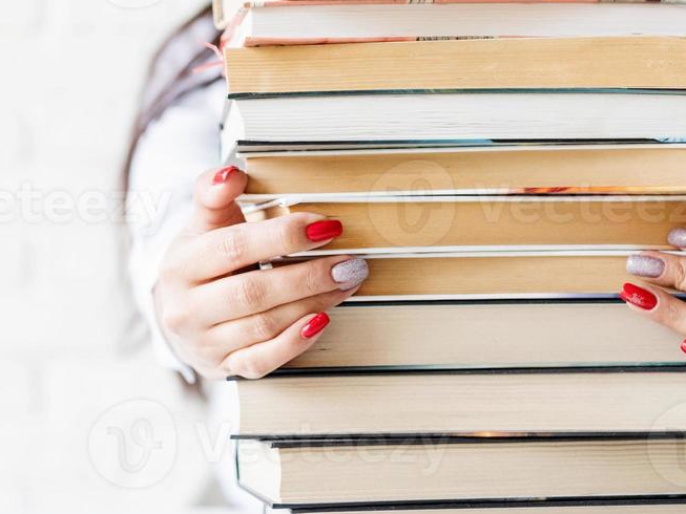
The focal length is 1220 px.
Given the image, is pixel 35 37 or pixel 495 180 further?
pixel 35 37

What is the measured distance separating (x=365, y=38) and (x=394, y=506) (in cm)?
24

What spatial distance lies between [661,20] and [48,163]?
1.04m

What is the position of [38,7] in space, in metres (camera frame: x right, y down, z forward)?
(-0.39, -0.32, 1.53)

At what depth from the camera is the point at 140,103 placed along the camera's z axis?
1540 mm

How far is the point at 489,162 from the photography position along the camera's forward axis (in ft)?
2.08

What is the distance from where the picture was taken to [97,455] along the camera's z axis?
1560 millimetres

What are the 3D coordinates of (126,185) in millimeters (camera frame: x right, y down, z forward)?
(-275, -92, 1539)

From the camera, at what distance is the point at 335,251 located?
0.64 metres

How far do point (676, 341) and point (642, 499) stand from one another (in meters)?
0.08

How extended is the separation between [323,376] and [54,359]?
99cm

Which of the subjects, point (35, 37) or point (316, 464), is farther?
point (35, 37)

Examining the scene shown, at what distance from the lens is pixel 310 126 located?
2.01ft

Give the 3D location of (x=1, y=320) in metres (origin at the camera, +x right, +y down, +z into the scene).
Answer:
(-0.44, 0.08, 1.55)

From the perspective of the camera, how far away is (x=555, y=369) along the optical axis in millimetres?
640

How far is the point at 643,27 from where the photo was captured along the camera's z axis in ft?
2.13

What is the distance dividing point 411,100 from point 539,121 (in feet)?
0.22

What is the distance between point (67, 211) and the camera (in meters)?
1.54

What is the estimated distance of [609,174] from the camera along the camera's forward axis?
650 millimetres

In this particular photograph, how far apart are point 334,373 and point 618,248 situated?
0.53ft
